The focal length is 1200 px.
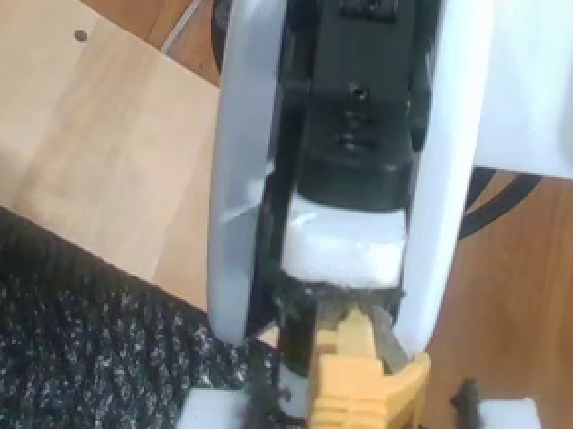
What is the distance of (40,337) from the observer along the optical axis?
539 millimetres

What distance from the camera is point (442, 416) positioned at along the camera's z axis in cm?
183.6

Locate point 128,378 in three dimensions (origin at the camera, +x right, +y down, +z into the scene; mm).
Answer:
(-71, 75, 558)

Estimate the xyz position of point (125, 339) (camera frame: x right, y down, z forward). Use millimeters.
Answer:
(-74, 57, 562)

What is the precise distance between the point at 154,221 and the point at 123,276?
136 mm

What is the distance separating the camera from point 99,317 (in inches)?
21.93

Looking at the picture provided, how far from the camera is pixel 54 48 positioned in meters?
0.702

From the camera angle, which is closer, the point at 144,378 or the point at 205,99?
the point at 144,378

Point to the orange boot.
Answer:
(351,408)

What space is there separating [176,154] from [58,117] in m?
0.076

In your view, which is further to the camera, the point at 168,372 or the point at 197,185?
the point at 197,185

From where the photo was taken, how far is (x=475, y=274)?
1.966 m

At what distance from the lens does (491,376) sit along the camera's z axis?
75.45 inches

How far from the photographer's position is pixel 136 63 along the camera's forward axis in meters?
0.731

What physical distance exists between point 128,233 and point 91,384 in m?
0.161

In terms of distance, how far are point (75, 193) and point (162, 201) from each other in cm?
5.5

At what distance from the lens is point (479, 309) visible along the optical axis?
1.946 meters
